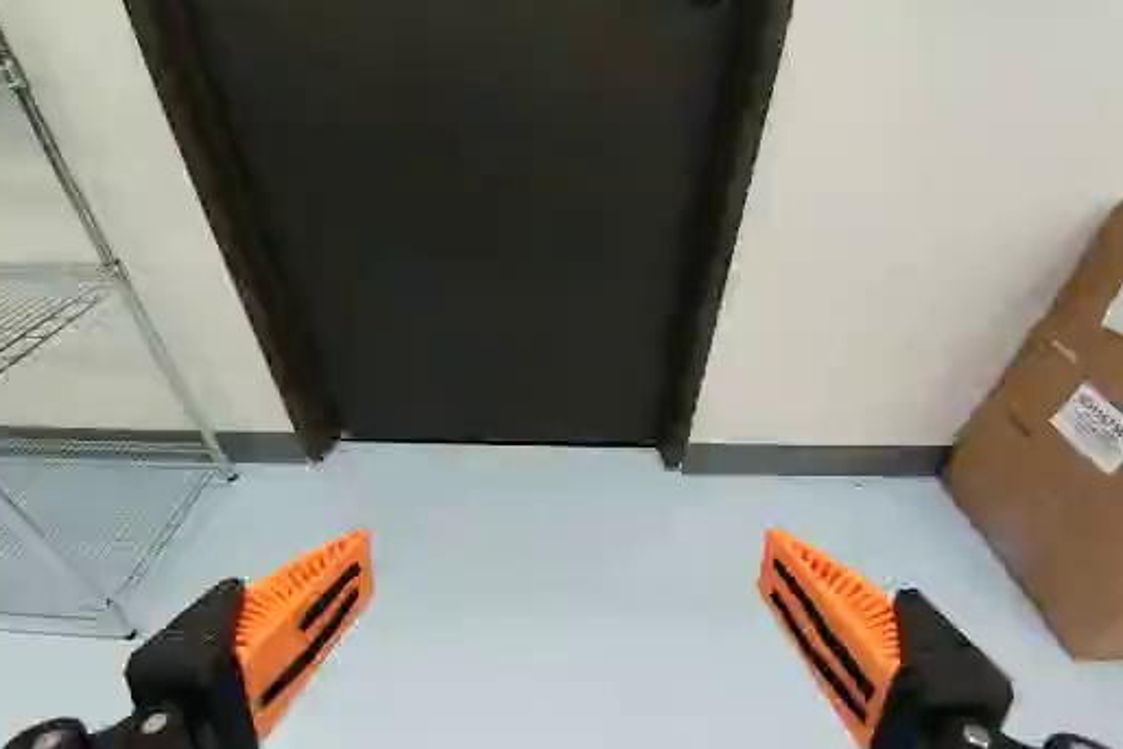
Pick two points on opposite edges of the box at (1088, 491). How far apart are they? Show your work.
Physical size ≈ 73.0 cm
Edges: (1088, 250), (1088, 656)
Apparent size = 656 − 250 = 406 px
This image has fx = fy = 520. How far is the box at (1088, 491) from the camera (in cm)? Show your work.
Distance = focal length × physical size ÷ apparent size = 520 × 73.0 ÷ 406 = 93.5 cm
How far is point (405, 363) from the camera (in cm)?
124.4
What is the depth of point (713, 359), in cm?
113.7
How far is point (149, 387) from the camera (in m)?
1.248
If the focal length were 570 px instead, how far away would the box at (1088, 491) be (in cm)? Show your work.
Distance = focal length × physical size ÷ apparent size = 570 × 73.0 ÷ 406 = 102.5 cm
